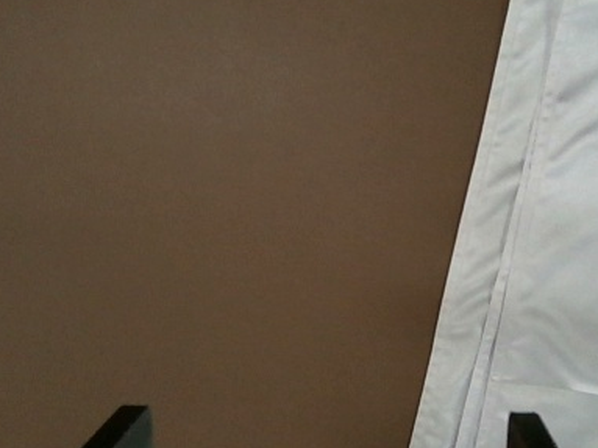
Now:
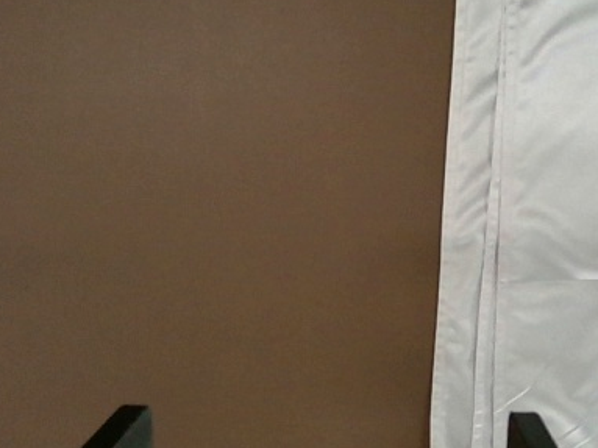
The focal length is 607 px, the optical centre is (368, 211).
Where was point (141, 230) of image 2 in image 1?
[127, 260]
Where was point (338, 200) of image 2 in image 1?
[336, 265]
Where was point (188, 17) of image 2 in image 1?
[216, 53]
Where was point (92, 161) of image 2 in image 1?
[90, 181]
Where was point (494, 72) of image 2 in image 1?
[519, 161]
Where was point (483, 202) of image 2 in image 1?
[487, 293]
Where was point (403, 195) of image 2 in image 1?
[405, 272]
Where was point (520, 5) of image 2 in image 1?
[557, 98]
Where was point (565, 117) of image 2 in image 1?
[586, 220]
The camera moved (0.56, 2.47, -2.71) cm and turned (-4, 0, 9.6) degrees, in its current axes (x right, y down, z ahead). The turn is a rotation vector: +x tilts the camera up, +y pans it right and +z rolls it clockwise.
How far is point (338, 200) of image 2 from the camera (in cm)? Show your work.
In image 1: (336, 265)
Lens distortion: small
Corrected for the turn = (336, 265) rotated by (4, 0, -9.6) degrees = (342, 227)
Shift in y = 227 - 200 = 27 px
Pixels from centre = 227 - 211 = 16 px
Depth = (focal length · move down - pixels from centre · move ahead) / shift = (607 · 2.47 - 16 · (-2.71)) / 27 = (1499.29 - (-43.36)) / 27 = 1542.65 / 27 = 57.1 cm
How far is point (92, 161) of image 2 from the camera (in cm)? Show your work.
In image 1: (90, 181)
Lens distortion: small
Corrected for the turn = (90, 181) rotated by (4, 0, -9.6) degrees = (84, 186)
Shift in y = 186 - 161 = 25 px
Pixels from centre = 186 - 211 = -25 px
Depth = (focal length · move down - pixels from centre · move ahead) / shift = (607 · 2.47 - (-25) · (-2.71)) / 25 = (1499.29 - 67.75) / 25 = 1431.54 / 25 = 57.3 cm
